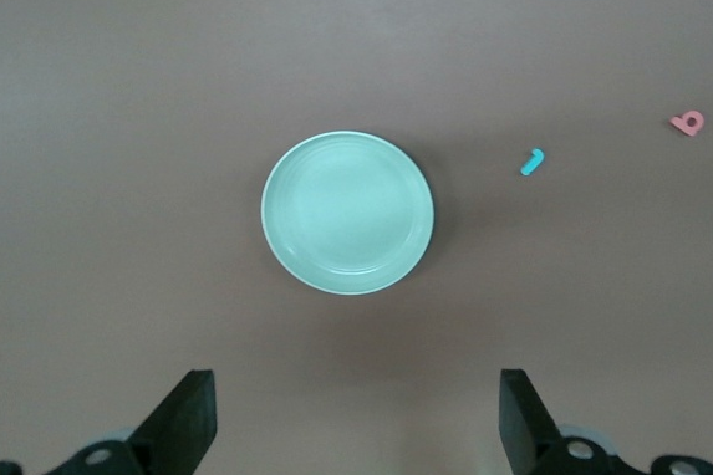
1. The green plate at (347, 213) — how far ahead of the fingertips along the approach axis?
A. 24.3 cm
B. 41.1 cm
B. 41.1 cm
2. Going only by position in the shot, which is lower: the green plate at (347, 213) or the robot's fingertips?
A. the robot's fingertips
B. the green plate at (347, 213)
A. the robot's fingertips
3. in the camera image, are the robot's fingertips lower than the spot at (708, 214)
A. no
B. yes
B. yes
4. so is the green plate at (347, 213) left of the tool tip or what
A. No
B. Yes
B. Yes
